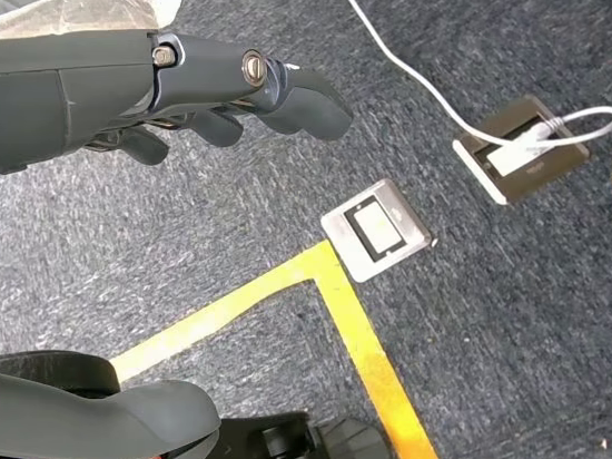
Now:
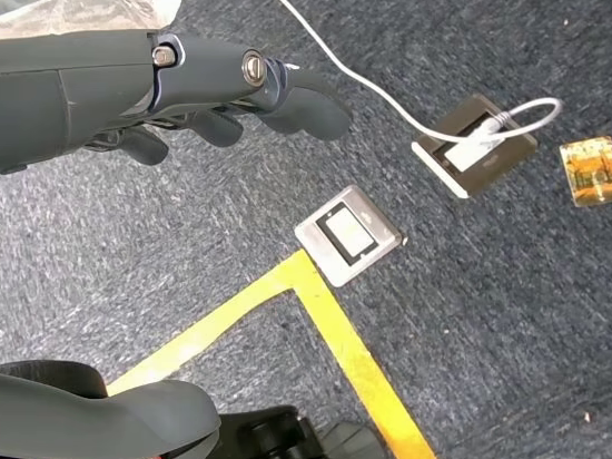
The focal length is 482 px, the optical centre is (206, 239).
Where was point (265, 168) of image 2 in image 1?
[297, 153]
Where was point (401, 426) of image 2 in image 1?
[408, 429]
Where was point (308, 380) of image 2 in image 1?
[319, 372]
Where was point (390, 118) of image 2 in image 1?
[433, 113]
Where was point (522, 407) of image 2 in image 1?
[536, 425]
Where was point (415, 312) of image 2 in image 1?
[436, 316]
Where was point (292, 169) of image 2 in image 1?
[324, 157]
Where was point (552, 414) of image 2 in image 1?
[567, 436]
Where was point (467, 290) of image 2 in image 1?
[494, 300]
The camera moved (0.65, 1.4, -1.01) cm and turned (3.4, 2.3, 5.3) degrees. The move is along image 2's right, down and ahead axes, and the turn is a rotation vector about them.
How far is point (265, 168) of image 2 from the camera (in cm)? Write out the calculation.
Same point in image 1: (297, 153)
Lens distortion: small
With the camera's turn undone = (297, 153) rotated by (-3.4, -2.3, -5.3) degrees = (270, 176)
Parallax in y = 176 - 168 = 8 px, too small to triangulate
Estimated depth ≈ 81.8 cm
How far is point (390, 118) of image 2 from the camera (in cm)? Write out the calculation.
Same point in image 1: (433, 113)
Lens distortion: small
With the camera's turn undone = (433, 113) rotated by (-3.4, -2.3, -5.3) degrees = (396, 126)
Parallax in y = 126 - 118 = 8 px, too small to triangulate
Estimated depth ≈ 75.0 cm
